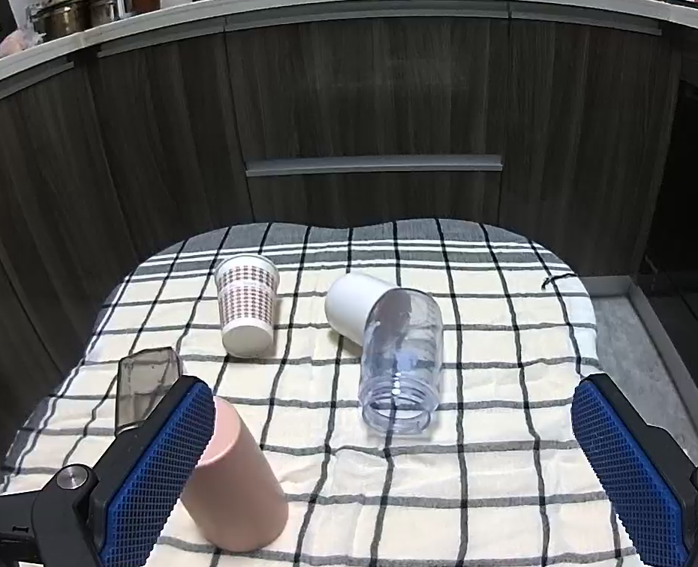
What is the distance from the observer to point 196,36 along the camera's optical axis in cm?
87.3

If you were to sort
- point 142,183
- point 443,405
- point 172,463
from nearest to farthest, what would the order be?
point 172,463
point 443,405
point 142,183

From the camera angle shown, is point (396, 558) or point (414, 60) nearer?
point (396, 558)

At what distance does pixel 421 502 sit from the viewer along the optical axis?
12.64 inches

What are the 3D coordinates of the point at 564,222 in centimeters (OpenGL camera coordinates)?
(53.1, 14.7, -105.0)

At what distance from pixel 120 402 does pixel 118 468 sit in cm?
32.6

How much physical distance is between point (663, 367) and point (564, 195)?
0.505 meters

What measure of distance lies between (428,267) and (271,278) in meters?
0.199

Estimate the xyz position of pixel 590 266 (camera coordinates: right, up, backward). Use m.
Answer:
(0.641, 0.038, -1.115)

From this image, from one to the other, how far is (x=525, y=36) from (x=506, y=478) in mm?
851

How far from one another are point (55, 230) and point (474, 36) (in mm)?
1006

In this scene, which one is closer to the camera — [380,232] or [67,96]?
[380,232]

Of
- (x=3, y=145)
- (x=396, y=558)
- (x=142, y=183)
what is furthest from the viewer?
(x=142, y=183)

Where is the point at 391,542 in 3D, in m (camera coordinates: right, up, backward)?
(0.026, -0.188, -0.296)

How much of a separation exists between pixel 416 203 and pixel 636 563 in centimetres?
91.8

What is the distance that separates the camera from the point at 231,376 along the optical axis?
0.451 m

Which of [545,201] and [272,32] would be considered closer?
[272,32]

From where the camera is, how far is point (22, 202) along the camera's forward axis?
77.7 centimetres

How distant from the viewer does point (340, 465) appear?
1.162 feet

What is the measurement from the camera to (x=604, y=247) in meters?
1.073

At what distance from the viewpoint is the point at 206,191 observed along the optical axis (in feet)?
3.632

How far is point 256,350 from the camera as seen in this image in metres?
0.460

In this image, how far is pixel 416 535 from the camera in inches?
11.76
